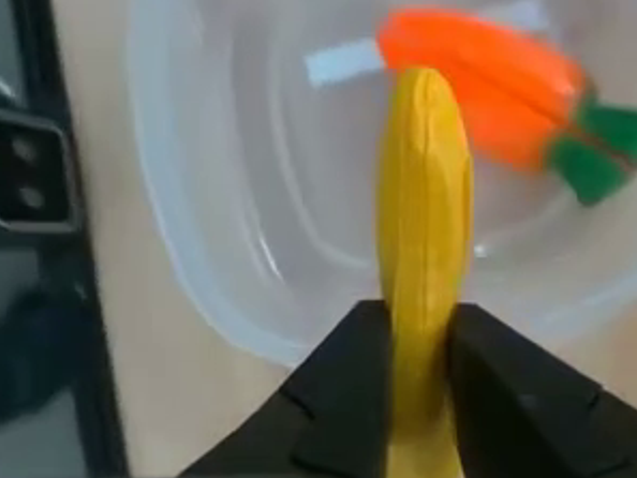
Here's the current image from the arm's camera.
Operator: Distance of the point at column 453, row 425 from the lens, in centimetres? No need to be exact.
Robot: 10 cm, roughly.
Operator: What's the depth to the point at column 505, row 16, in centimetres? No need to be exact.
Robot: About 24 cm.
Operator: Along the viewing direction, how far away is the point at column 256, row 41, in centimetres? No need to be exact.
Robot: I'd say 27 cm.
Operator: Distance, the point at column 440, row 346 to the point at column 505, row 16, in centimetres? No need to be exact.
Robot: Straight line: 18 cm.
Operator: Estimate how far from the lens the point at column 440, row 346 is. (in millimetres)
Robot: It's about 100 mm away.
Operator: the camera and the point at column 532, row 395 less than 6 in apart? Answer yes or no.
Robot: yes
